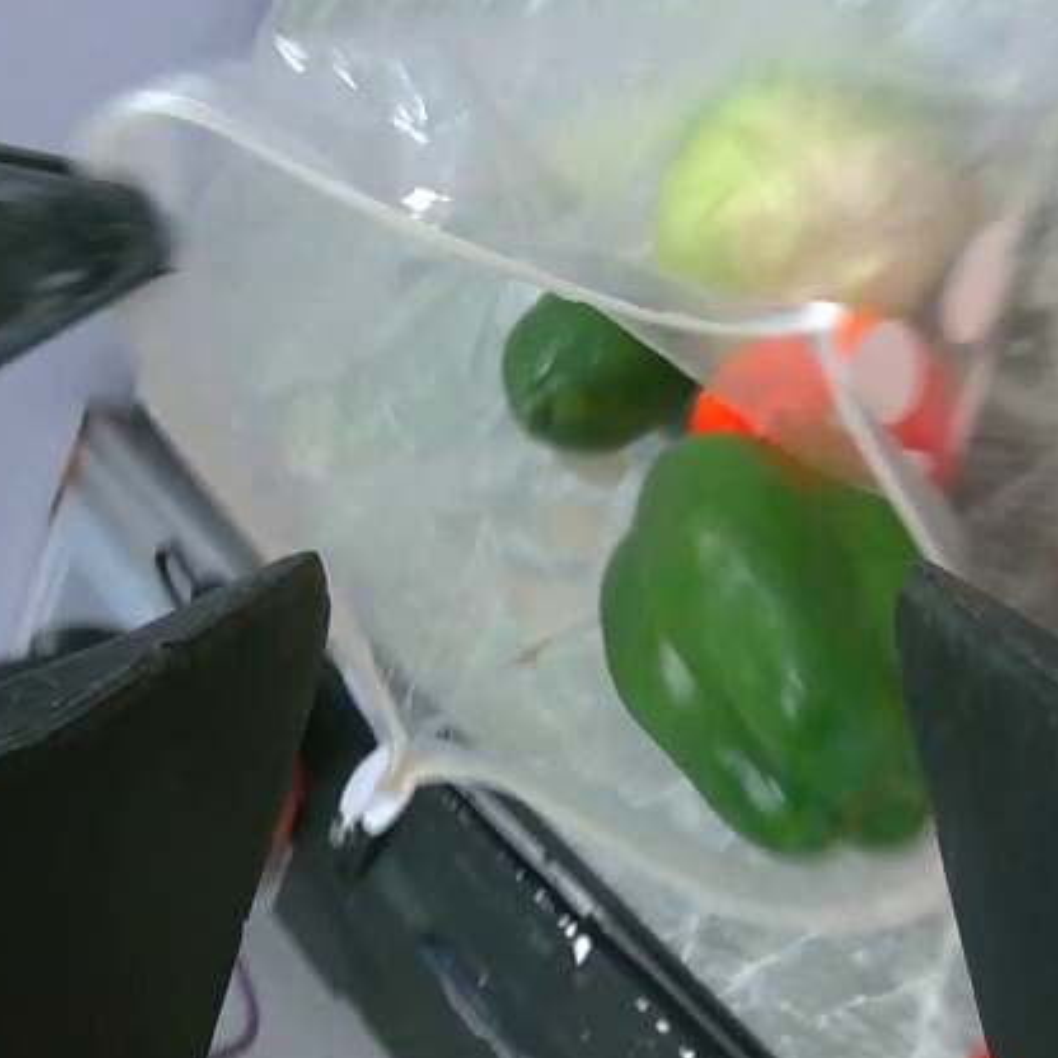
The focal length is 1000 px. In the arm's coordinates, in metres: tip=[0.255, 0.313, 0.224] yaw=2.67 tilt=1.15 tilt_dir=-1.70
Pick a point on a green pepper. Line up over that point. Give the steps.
Green pepper: pixel (751, 581)
Spot straight below the gripper: (811, 595)
Gap right in the picture ≈ -0.012 m
Gap up in the picture ≈ 0.003 m
Picture right, in the arm's axes = (cos(yaw), sin(yaw)) = (cos(2.67), sin(2.67)) = (-0.891, 0.454)
Picture up, in the arm's axes = (-sin(yaw), cos(yaw)) = (-0.454, -0.891)
Move = gap right × picture right + gap up × picture up = -0.012 × (-0.891, 0.454) + 0.003 × (-0.454, -0.891) = (0.009, -0.008) m
Target = tip + move = (0.255, 0.313) + (0.009, -0.008) = (0.264, 0.305) m
Length of the move = √(0.009² + (-0.008)²) = 0.012 m
Lined up already (within 0.02 m)? 0.012 < 0.02, so yes
